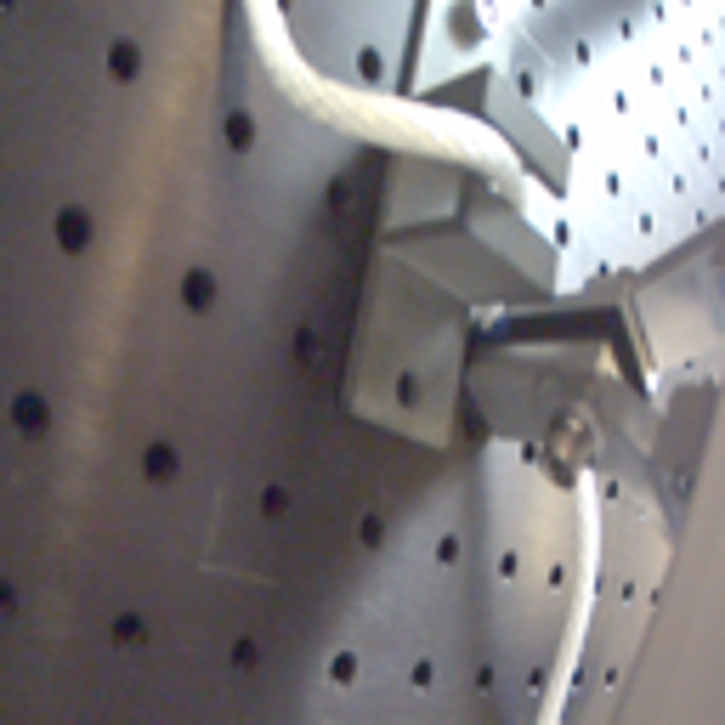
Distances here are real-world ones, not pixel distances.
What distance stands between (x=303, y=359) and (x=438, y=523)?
46 mm

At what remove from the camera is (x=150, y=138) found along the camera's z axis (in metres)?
0.099

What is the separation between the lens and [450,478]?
0.474 feet

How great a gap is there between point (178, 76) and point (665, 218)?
185mm

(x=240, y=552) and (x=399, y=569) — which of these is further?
(x=399, y=569)

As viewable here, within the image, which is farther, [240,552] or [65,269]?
[240,552]

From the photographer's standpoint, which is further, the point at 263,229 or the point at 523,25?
the point at 523,25

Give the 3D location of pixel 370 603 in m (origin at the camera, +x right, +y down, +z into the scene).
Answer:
(0.001, 0.040, 0.132)

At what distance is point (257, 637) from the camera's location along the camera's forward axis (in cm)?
11.5

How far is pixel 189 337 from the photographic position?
0.105 metres

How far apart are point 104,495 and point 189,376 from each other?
0.074ft

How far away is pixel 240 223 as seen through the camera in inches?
4.35

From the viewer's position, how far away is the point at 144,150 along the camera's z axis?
3.89 inches

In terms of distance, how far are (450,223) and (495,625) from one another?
0.091m

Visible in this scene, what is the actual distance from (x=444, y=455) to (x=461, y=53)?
75 millimetres

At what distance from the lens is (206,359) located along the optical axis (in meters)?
0.108

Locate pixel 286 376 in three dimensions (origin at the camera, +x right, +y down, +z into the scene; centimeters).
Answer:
(-1.6, 0.1, 11.7)

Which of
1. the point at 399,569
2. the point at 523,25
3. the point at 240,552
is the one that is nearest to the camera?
the point at 240,552

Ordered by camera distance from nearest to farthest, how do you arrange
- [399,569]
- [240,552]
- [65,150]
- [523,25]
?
[65,150] → [240,552] → [399,569] → [523,25]

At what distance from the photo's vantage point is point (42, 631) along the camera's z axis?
90 millimetres

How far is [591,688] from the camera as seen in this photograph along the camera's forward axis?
0.191 meters

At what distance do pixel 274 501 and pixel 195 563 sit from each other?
2.3 centimetres

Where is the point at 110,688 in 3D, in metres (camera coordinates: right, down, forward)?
(-0.048, 0.045, 0.097)
